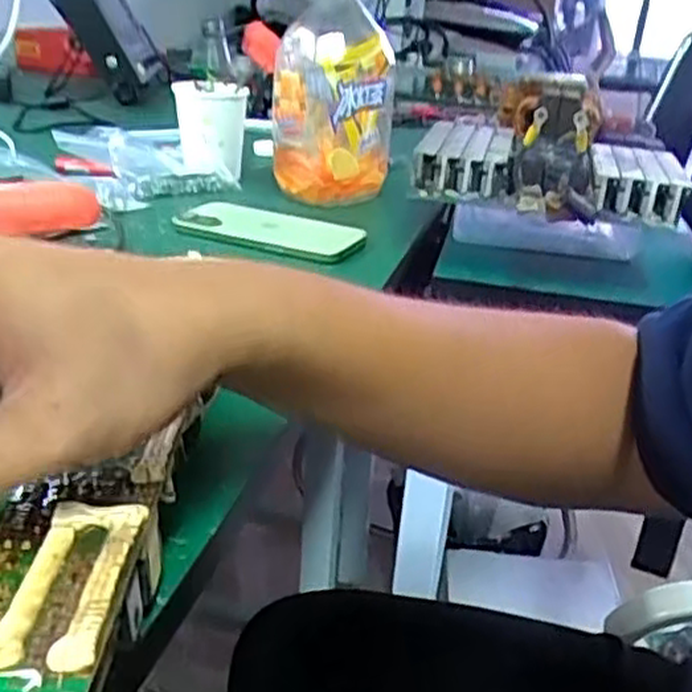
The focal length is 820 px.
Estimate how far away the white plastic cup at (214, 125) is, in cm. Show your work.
Edge pixels: (233, 83), (233, 181)
True span parallel to the image plane ≈ 9.1 cm
Apparent span = 181 - 83 = 98 px
Distance from the camera = focal length × true span / apparent span = 820 × 9.1 / 98 = 76.1 cm
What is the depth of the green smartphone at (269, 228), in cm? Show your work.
Edge pixels: (177, 214), (357, 250)
True span parallel to the image plane ≈ 14.4 cm
Apparent span = √((357 - 177)² + (250 - 214)²) = 184 px
Distance from the camera = focal length × true span / apparent span = 820 × 14.4 / 184 = 64.2 cm
